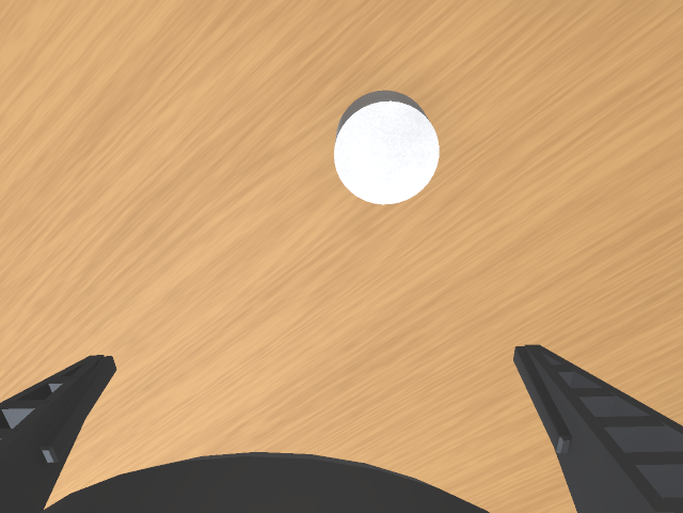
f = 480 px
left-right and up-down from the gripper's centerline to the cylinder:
right by 0.8 inches / up by 1.0 inches
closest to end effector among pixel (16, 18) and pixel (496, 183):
pixel (496, 183)
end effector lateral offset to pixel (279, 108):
left by 0.7 inches
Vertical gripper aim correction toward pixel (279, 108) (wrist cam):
up
